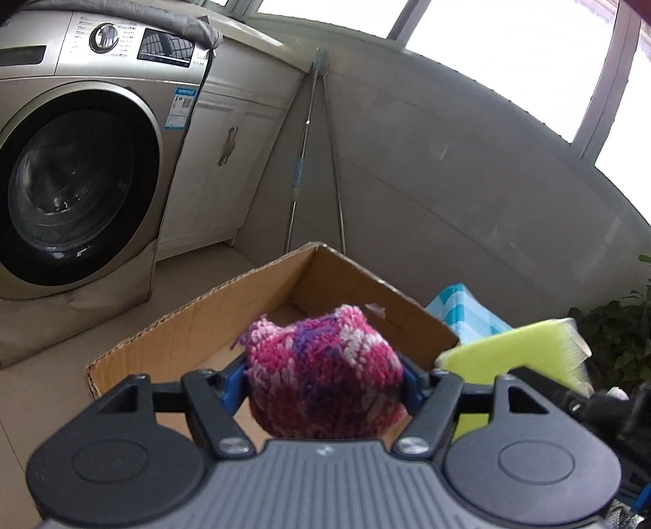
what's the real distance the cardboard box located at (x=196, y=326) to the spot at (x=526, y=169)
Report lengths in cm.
100.9 cm

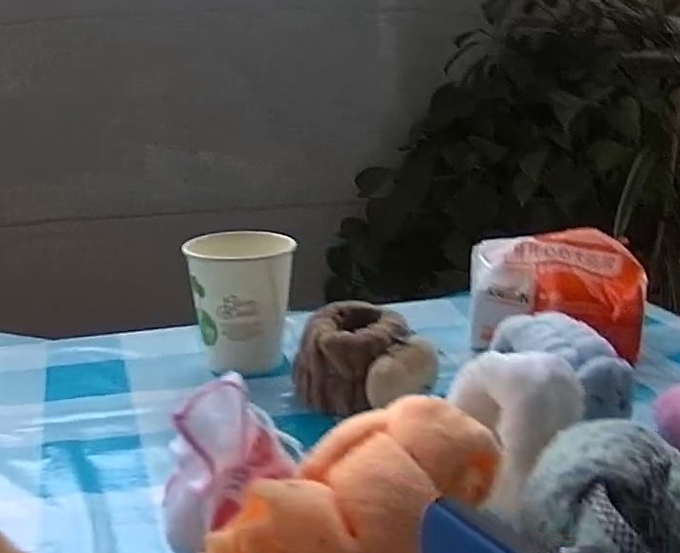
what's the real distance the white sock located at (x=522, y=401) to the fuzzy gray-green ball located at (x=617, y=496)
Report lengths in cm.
6.8 cm

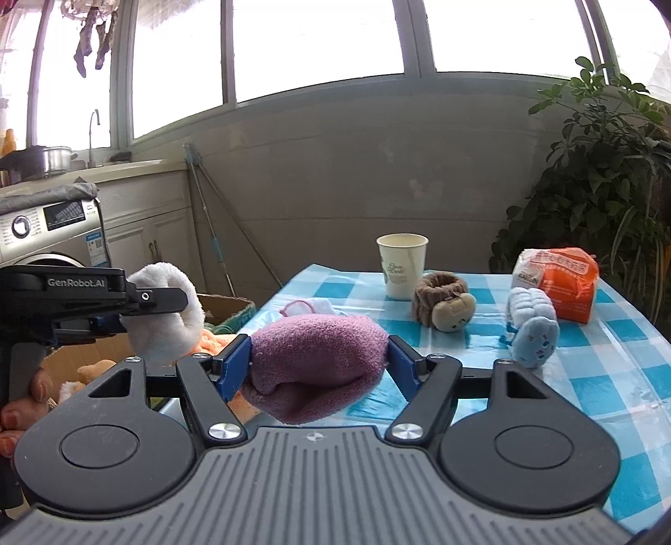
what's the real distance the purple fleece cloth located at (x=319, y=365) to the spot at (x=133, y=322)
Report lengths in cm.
16.3 cm

